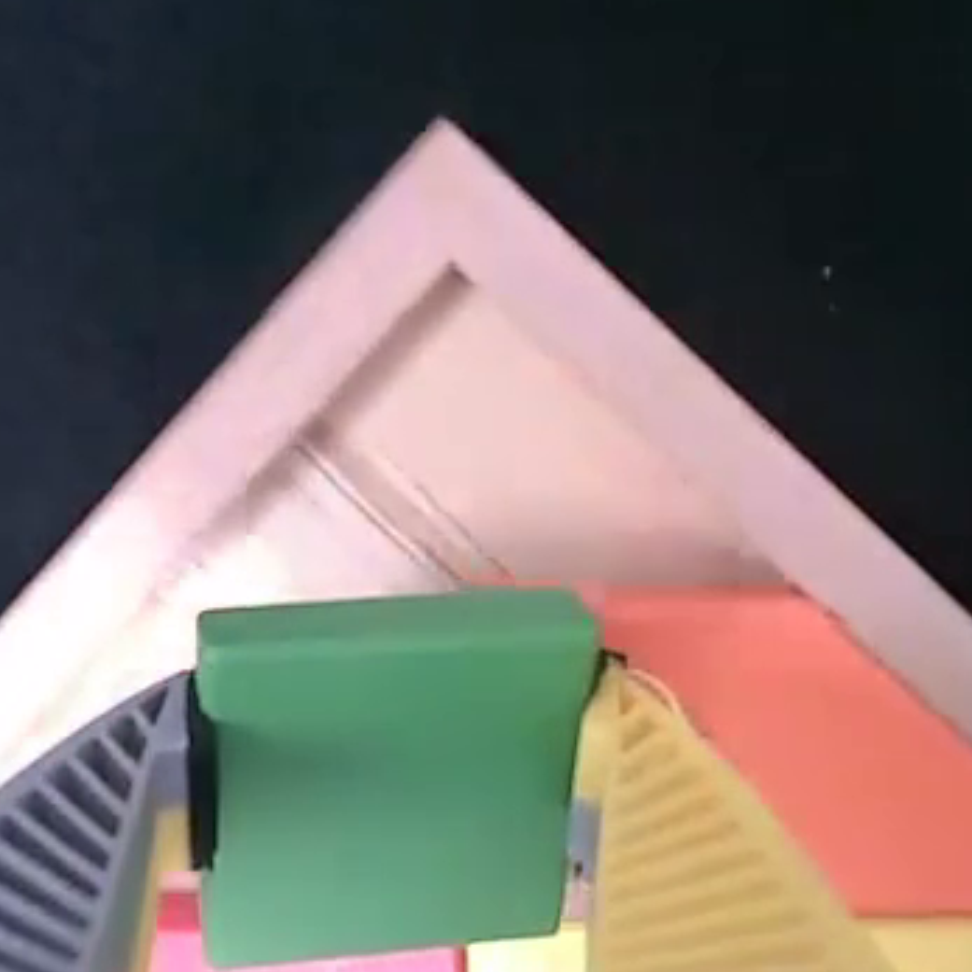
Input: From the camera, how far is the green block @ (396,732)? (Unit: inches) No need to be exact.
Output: 5 in
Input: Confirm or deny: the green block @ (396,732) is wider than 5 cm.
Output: no
